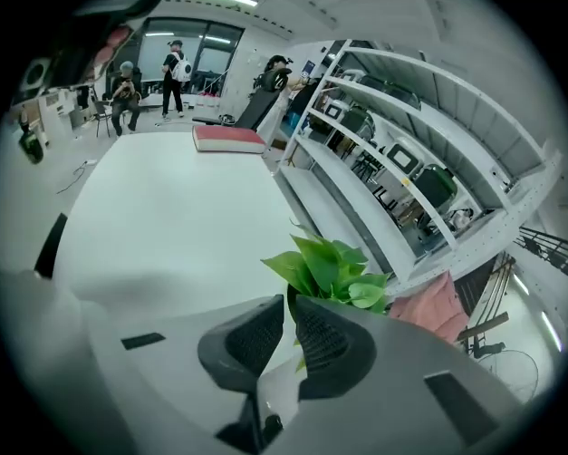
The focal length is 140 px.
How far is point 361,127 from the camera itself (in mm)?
1017

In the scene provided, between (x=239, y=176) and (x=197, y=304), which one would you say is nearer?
(x=197, y=304)

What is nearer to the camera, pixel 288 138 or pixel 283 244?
pixel 283 244

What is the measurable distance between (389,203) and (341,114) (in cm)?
207.6

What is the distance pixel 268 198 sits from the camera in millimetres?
405

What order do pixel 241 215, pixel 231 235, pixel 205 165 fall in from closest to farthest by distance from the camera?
pixel 231 235 → pixel 241 215 → pixel 205 165

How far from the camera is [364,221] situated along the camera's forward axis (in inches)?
38.32

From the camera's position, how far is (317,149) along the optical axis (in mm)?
1556

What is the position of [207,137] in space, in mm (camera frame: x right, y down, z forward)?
(-261, -308, 385)

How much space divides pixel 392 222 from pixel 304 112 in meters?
1.601

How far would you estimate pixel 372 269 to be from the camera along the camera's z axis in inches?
53.76

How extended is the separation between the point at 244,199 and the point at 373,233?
0.989 m

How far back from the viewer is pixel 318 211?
5.261 ft

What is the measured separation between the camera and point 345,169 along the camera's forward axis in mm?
1543

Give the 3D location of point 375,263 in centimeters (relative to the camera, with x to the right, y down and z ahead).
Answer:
(111.2, 43.6, 144.4)

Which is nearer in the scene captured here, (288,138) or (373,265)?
(373,265)

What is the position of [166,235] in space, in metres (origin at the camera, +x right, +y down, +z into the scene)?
(-0.230, 0.015, 0.220)

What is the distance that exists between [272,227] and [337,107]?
170.4 centimetres

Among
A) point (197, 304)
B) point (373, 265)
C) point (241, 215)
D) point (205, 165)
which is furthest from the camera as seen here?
point (373, 265)

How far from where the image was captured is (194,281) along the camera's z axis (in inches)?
7.93

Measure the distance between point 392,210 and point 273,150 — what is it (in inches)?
114.71

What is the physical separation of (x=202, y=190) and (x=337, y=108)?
1.708m

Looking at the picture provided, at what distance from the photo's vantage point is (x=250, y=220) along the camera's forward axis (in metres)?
0.327
